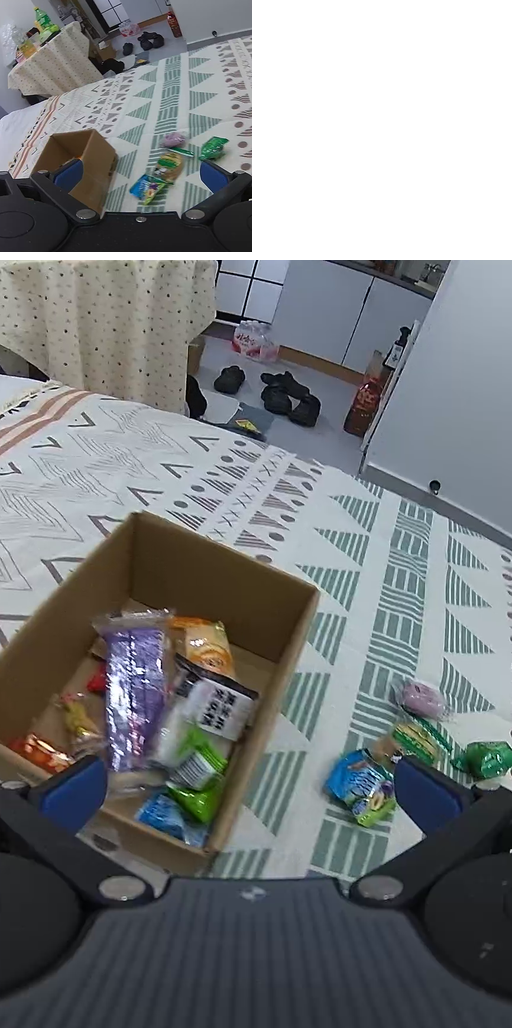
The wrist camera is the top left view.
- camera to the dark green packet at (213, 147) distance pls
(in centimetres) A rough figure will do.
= 27
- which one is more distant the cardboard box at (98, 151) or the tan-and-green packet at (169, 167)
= cardboard box
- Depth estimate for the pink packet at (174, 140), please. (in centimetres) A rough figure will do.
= 34
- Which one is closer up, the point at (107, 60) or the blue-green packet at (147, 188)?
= blue-green packet at (147, 188)
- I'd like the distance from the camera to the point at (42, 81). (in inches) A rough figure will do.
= 37
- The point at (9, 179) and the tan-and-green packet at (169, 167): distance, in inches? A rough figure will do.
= 11
